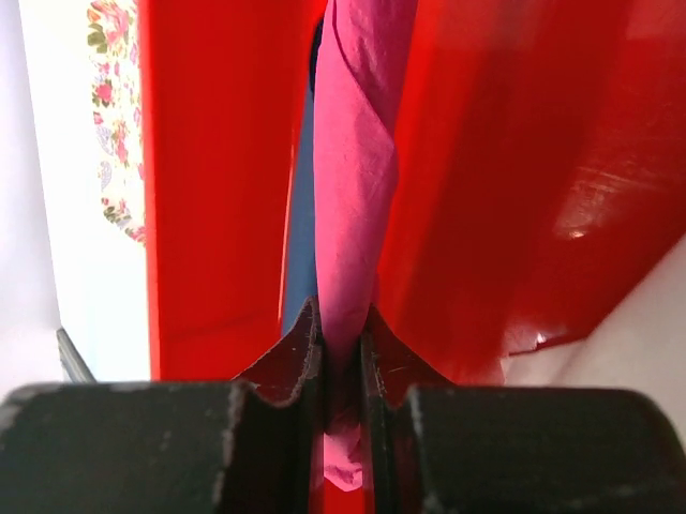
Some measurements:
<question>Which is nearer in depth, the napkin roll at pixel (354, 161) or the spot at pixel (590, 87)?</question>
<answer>The closer one is the napkin roll at pixel (354, 161).</answer>
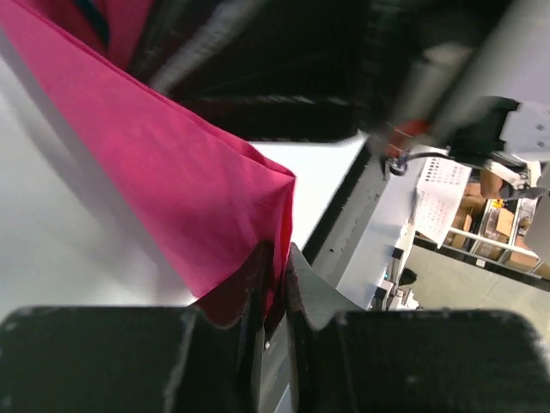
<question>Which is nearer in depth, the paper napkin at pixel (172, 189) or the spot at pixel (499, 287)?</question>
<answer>The closer one is the paper napkin at pixel (172, 189).</answer>
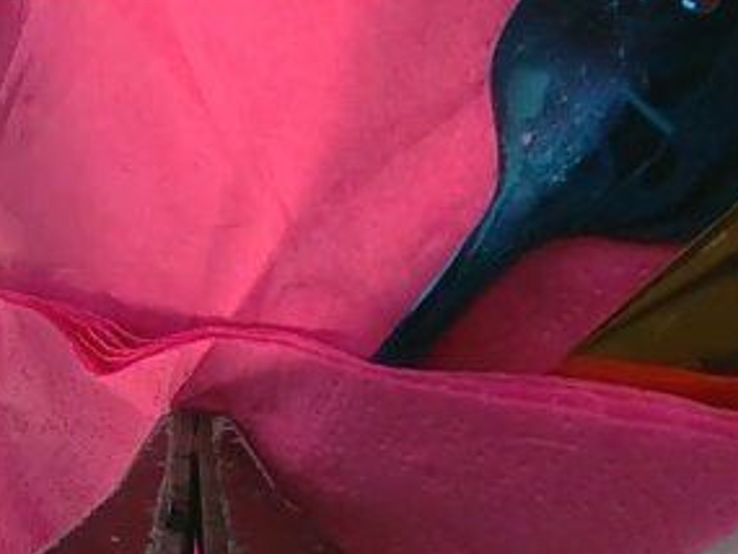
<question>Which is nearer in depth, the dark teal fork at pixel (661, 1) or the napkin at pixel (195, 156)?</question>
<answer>The closer one is the dark teal fork.</answer>
